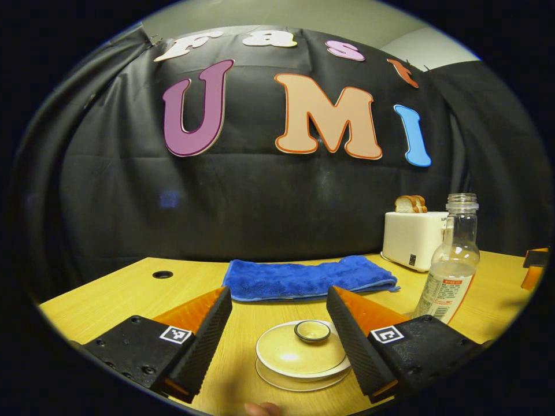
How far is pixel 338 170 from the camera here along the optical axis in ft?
1.570

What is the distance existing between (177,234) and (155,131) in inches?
14.53

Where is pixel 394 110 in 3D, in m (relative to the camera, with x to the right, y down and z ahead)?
(0.426, -0.412, 0.486)

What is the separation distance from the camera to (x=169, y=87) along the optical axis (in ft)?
1.342

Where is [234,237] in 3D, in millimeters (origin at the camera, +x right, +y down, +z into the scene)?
(-116, 89, 482)

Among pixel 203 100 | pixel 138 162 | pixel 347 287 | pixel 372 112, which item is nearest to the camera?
pixel 347 287

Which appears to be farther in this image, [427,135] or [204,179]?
[427,135]

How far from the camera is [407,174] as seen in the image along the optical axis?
1.641 feet

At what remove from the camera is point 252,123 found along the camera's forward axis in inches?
17.53

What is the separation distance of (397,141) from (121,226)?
3.114 ft

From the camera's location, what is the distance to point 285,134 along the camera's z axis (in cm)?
44.0

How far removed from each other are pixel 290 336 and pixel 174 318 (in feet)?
0.313

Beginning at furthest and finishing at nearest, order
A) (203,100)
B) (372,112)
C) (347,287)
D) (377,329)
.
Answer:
(372,112), (203,100), (347,287), (377,329)

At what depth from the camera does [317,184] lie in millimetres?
478

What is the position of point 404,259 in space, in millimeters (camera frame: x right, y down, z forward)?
(324, 147, 371)

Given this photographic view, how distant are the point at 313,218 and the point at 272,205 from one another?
11.6 cm

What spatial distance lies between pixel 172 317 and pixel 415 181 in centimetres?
71.2

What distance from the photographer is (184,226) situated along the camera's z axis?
0.466m

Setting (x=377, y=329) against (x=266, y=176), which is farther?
(x=266, y=176)

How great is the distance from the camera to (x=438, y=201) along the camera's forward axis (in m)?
0.519

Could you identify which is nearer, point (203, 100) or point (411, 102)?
point (203, 100)

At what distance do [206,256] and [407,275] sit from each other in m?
0.532

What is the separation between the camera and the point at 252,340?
171mm
